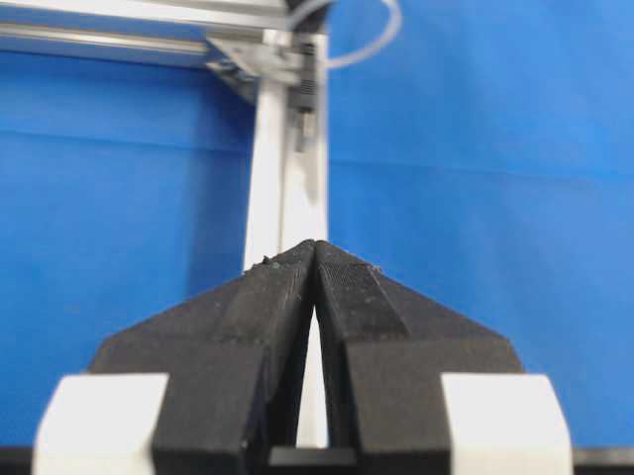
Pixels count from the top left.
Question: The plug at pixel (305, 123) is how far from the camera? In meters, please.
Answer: The camera is 0.27 m from the plug at pixel (305, 123).

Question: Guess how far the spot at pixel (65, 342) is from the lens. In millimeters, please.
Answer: Roughly 229 mm from the viewpoint.

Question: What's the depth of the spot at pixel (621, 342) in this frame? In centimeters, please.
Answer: About 26 cm from the camera.

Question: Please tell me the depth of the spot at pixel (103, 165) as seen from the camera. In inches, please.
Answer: Around 11 in.

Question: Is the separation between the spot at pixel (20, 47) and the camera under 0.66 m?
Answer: yep

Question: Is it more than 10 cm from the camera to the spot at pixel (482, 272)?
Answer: yep

